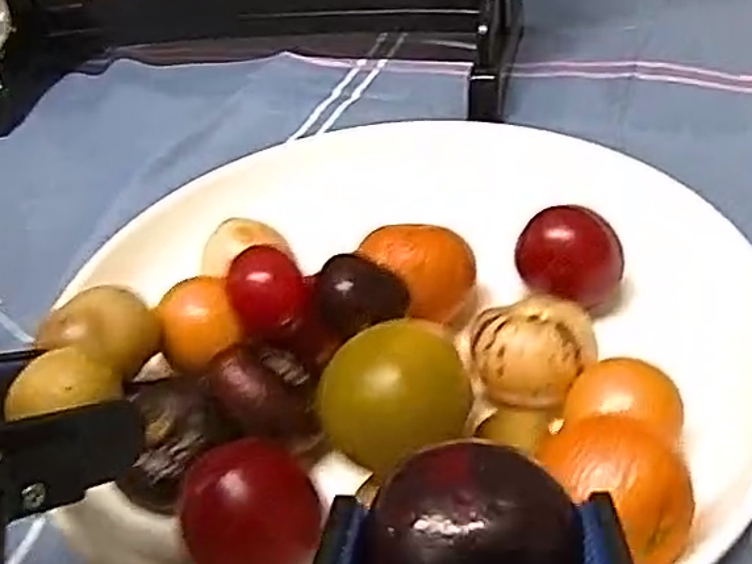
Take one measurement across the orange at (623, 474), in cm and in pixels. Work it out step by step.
Actual span ≈ 4.2 cm
Edges: (573, 420), (688, 542)
Span in pixels = √((688 - 573)² + (542 - 420)²) = 168 px
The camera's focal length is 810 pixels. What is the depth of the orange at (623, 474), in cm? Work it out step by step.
Depth = focal length · actual span / span in pixels = 810 · 4.2 / 168 = 20.2 cm
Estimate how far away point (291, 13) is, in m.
0.481
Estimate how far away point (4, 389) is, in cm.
16.6
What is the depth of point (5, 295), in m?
0.330
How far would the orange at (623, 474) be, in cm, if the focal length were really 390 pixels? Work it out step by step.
Depth = focal length · actual span / span in pixels = 390 · 4.2 / 168 = 9.8 cm
